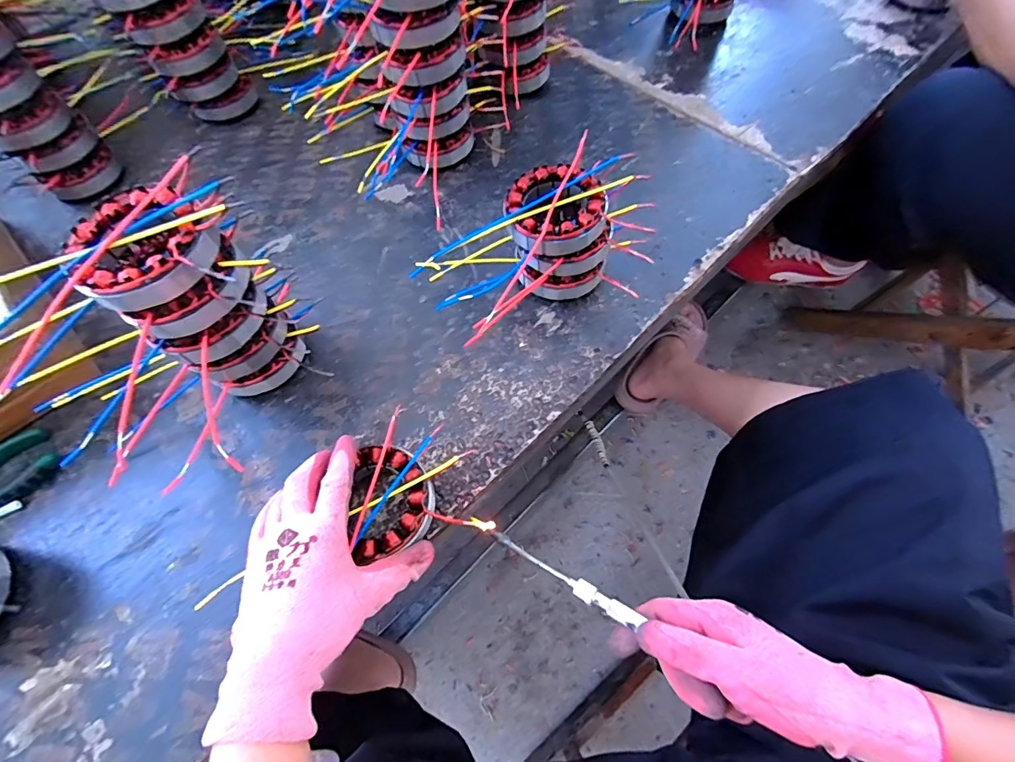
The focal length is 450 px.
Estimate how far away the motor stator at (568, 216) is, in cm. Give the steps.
Edges: (505, 210), (606, 210)
Physical size ~ 8.7 cm
Size in the image = 606 - 505 = 101 px
Distance = focal length * physical size / size in the image = 450 * 8.7 / 101 = 38.8 cm
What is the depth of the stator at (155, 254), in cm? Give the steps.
Edges: (70, 243), (220, 243)
Physical size ~ 9.8 cm
Size in the image = 220 - 70 = 150 px
Distance = focal length * physical size / size in the image = 450 * 9.8 / 150 = 29.4 cm
